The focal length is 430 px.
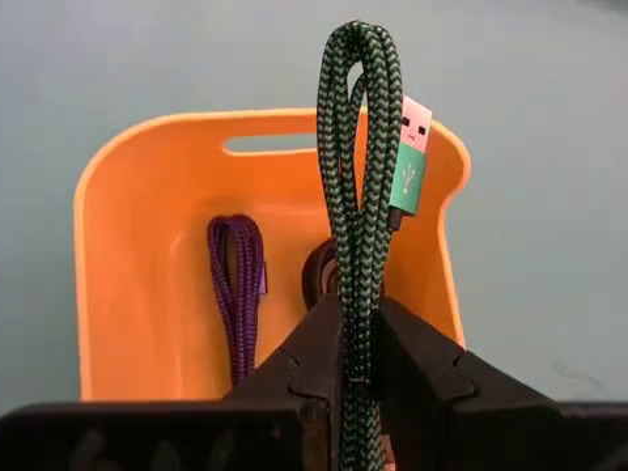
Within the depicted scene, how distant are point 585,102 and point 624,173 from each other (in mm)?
59

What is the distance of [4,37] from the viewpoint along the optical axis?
0.230m

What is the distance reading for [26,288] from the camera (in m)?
0.203

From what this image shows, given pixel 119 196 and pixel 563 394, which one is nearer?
pixel 119 196

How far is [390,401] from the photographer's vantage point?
89 mm

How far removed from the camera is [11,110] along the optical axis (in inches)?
8.73

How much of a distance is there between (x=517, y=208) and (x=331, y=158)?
21.5 cm

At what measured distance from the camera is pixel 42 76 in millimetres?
229

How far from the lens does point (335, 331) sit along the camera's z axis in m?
0.082

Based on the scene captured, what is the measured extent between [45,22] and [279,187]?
0.162 meters

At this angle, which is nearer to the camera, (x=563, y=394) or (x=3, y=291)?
(x=3, y=291)

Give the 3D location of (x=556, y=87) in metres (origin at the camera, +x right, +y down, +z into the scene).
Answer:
(0.179, -0.110, 0.308)

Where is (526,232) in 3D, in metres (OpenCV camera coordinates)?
(0.139, -0.002, 0.273)

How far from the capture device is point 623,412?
3.5 cm

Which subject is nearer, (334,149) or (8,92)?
(334,149)

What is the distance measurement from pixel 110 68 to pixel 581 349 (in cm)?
32.8

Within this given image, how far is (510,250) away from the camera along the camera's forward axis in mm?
267

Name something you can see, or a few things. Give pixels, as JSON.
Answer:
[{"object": "folded strands", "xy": [356, 308]}]
